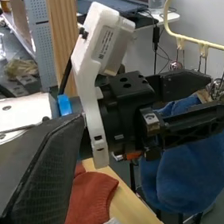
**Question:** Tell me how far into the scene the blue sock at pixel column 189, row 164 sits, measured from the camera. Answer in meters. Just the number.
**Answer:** 0.326

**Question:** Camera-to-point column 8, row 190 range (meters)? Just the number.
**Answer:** 0.068

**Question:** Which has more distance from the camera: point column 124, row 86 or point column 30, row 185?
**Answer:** point column 124, row 86

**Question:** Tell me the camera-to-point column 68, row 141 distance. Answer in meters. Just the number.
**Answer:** 0.095

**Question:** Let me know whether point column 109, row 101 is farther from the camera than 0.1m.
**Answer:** Yes

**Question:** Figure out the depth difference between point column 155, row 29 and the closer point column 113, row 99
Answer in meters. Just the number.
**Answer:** 0.920

